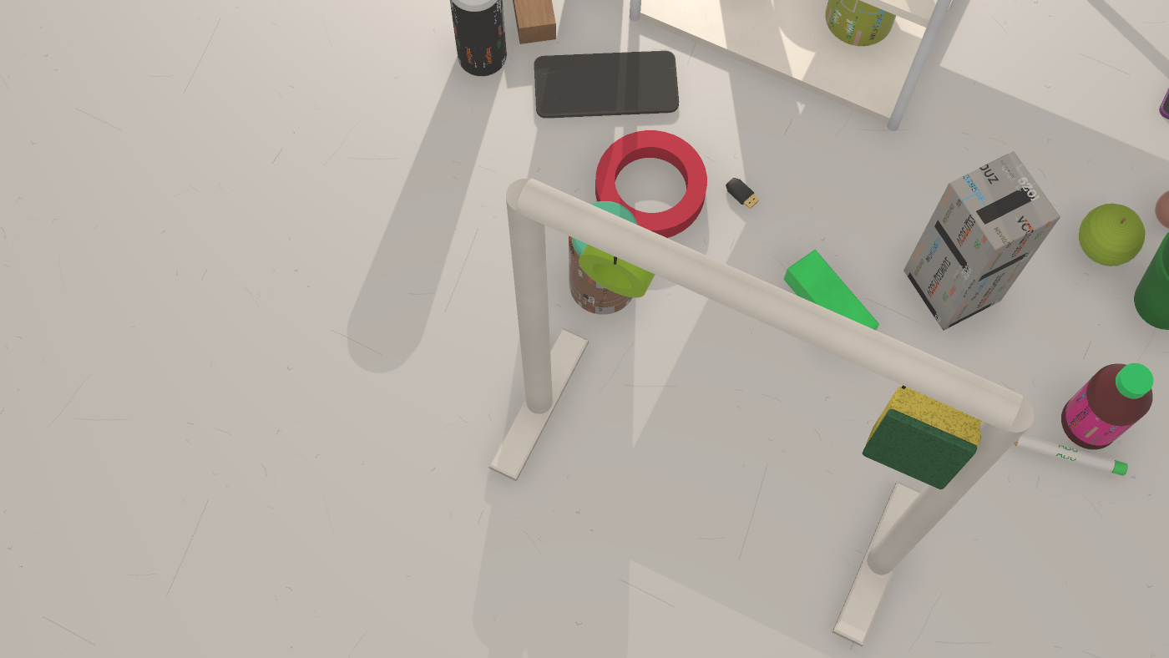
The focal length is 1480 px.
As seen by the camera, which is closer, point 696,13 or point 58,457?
point 58,457

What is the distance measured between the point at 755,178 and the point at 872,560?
42.5 cm

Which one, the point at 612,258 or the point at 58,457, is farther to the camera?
the point at 58,457

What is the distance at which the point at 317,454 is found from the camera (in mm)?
1449

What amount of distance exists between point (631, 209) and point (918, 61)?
0.319m

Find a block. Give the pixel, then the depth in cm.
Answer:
[826, 289], 148.1 cm

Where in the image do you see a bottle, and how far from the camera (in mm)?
[1108, 405], 1367 mm

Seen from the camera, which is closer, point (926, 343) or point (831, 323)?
point (831, 323)

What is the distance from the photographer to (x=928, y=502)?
116.6cm

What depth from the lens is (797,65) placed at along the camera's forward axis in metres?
1.595

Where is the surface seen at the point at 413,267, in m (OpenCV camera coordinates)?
(-0.175, -0.063, 1.521)

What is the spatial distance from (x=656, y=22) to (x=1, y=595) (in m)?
0.888

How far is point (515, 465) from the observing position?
4.704 feet

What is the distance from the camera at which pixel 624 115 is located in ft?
5.202

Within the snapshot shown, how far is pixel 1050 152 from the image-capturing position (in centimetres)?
157.3

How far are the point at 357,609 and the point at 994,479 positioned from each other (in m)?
0.626

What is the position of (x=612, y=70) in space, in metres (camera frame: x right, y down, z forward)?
(0.030, -0.278, 1.596)

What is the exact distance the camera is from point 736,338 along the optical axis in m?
1.495

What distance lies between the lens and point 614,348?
4.890 ft
